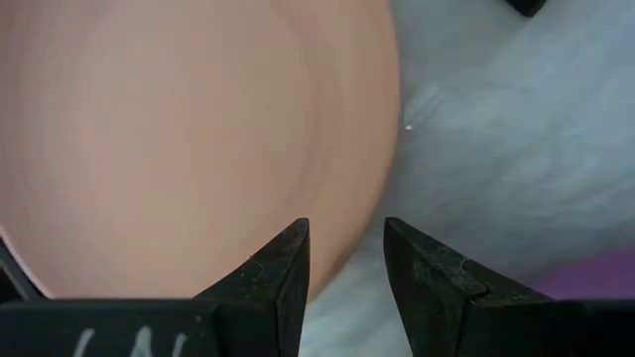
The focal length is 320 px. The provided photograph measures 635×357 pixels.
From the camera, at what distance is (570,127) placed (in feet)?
0.39

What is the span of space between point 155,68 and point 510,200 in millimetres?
177

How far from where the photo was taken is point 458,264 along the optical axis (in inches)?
2.78

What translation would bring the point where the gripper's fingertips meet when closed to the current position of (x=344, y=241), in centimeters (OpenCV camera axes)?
(0.1, 0.8, 3.3)

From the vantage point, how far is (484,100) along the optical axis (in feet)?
0.41

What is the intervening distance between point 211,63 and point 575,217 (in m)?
0.17

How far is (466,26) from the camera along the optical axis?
0.409ft

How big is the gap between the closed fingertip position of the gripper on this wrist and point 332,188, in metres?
0.04

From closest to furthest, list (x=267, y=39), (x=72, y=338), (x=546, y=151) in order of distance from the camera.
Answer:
(x=72, y=338), (x=546, y=151), (x=267, y=39)

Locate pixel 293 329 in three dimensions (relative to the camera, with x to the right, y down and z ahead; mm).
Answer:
(-6, 35, 76)

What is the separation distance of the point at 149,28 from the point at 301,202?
120mm

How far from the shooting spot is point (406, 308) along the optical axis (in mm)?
86

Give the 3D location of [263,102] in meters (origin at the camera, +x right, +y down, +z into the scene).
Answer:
(-0.026, -0.036, 0.149)

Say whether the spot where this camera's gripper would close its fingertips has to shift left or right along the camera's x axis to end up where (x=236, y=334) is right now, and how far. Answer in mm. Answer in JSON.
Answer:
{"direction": "left", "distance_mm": 21}

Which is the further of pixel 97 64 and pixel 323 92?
pixel 97 64

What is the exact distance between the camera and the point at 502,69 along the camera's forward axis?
123 mm

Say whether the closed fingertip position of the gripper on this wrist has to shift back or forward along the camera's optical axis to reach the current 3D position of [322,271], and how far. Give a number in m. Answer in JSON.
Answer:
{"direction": "forward", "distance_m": 0.036}

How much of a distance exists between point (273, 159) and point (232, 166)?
0.84 inches

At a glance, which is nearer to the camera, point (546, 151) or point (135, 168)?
point (546, 151)

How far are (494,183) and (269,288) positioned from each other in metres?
0.10

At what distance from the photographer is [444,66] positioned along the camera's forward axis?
0.13 meters

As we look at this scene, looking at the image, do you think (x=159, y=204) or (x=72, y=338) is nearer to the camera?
(x=72, y=338)

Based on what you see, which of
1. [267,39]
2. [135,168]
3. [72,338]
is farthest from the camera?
[135,168]

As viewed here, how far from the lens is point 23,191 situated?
7.17 inches

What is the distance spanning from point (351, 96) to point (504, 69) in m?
0.06

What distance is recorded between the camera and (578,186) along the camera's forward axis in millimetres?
119

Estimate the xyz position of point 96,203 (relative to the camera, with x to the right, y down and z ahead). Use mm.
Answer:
(-125, 13, 178)
